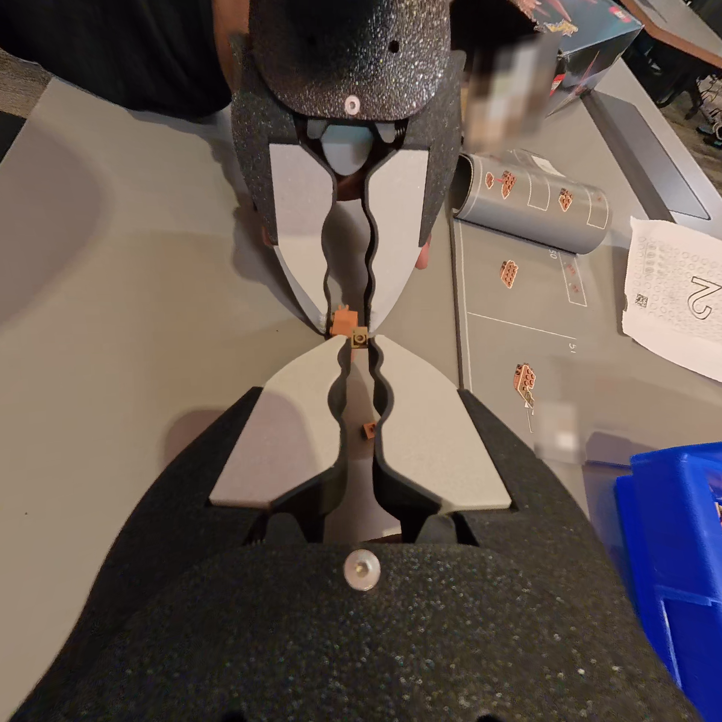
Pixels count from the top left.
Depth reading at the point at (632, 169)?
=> 39.1cm.
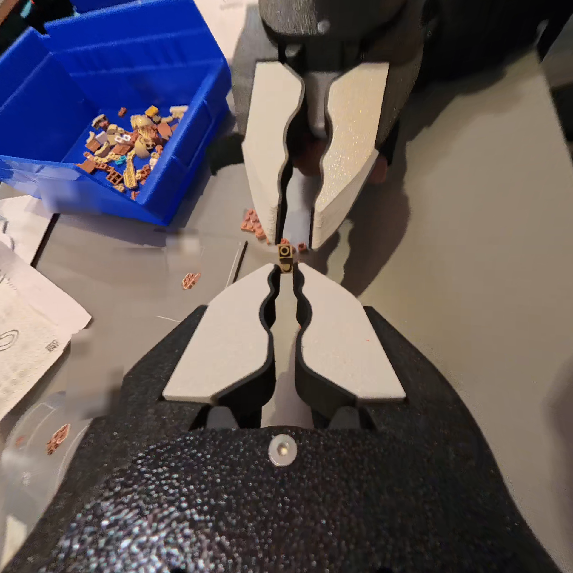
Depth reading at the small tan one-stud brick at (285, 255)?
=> 13.2cm.
